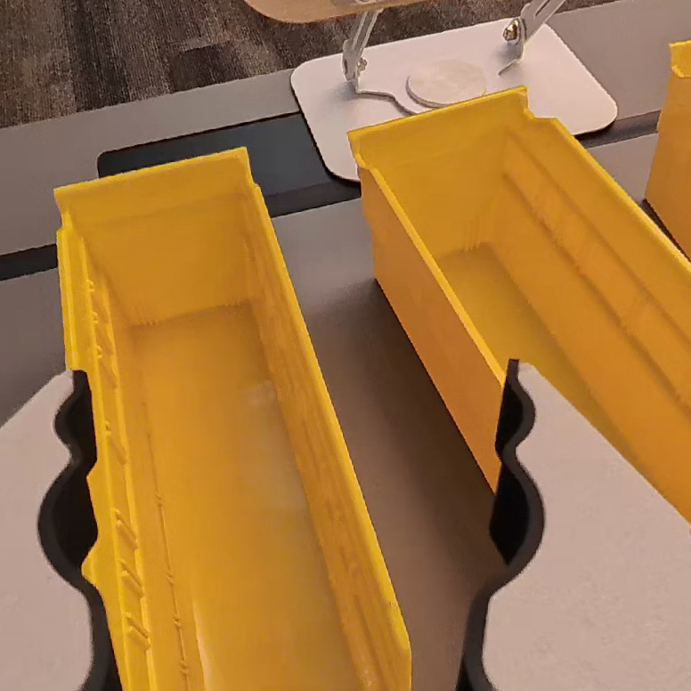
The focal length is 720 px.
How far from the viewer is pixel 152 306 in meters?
0.45

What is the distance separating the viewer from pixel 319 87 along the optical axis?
61.4cm

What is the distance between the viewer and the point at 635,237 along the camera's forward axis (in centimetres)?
35.8

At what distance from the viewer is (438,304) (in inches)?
13.74

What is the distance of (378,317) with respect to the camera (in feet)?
1.50

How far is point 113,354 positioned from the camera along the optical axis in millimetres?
376

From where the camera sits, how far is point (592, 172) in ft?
1.25

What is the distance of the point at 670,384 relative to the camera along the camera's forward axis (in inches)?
13.75
